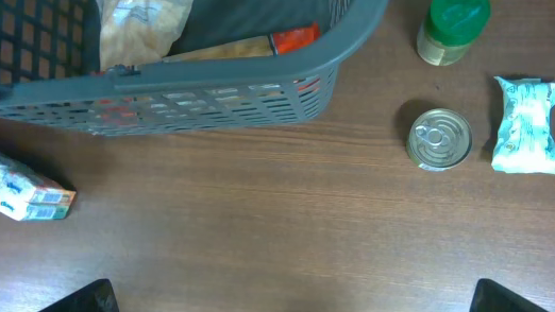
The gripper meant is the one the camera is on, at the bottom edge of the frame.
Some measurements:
Relative to the end effector, the pale green packet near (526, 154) falls on the right.
Expressed in the hand's own frame, the displacement to the green-lidded jar near (458, 16) is 18.3 centimeters right, 7.0 centimeters up and 35.7 centimeters forward.
In this image, the tin can near (439, 140) sits on the gripper's right.
